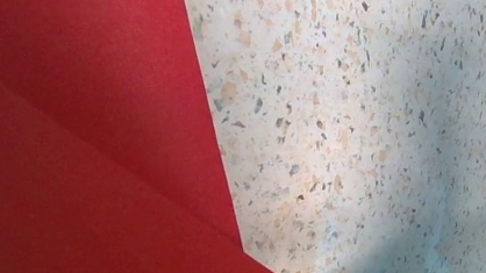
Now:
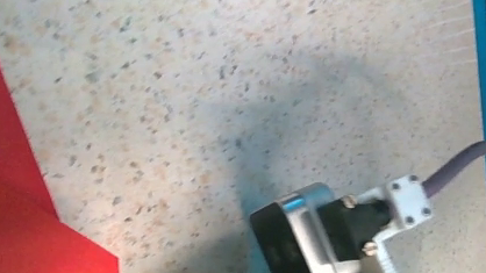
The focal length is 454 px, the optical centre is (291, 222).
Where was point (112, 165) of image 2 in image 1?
[298, 120]
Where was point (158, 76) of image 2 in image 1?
[365, 7]
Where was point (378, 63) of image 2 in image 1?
out of view
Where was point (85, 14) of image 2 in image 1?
out of view
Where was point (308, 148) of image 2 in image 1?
[478, 134]
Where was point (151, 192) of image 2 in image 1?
[330, 164]
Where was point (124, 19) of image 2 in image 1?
out of view
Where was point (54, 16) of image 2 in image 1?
out of view
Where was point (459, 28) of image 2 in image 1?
out of view
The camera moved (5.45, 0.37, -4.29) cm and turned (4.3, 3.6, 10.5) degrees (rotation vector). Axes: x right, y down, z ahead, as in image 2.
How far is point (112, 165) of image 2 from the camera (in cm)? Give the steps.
Match in image 1: (298, 120)
Lens distortion: small
Without the rotation = (298, 120) rotated by (-4.3, -3.6, -10.5) degrees = (254, 158)
Disparity in x = 254 - 112 = 142 px
Pixels from centre = 254 - 291 = -37 px
Depth = (focal length × move right - pixels from centre × move ahead) / disparity = (454 × 5.45 - (-37) × (-4.29)) / 142 = (2474.3 - 158.73) / 142 = 2315.57 / 142 = 16.3 cm
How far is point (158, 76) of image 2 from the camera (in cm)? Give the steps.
Match in image 1: (365, 7)
Lens distortion: small
Without the rotation = (365, 7) rotated by (-4.3, -3.6, -10.5) degrees = (298, 41)
Disparity in x = 298 - 158 = 140 px
Pixels from centre = 298 - 291 = 7 px
Depth = (focal length × move right - pixels from centre × move ahead) / disparity = (454 × 5.45 - 7 × (-4.29)) / 140 = (2474.3 - (-30.03)) / 140 = 2504.33 / 140 = 17.9 cm
